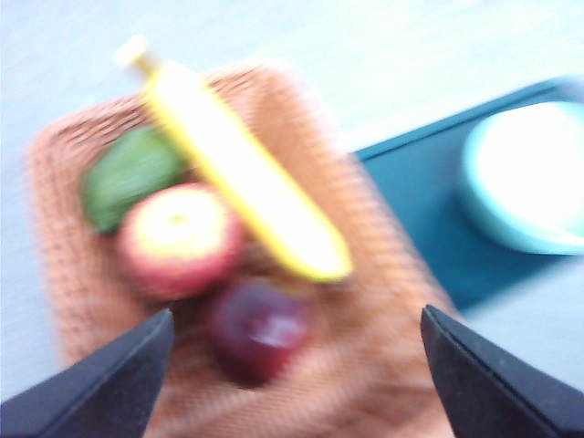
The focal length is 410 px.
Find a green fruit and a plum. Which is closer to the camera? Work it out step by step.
Green fruit: at (132, 174), depth ≈ 27.4 cm
Plum: at (259, 328), depth ≈ 22.1 cm
Compare the depths: 22.1 < 27.4
Closer to the camera: plum
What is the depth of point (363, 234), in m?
0.266
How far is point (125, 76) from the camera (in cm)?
40.2
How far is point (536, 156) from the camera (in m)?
0.356
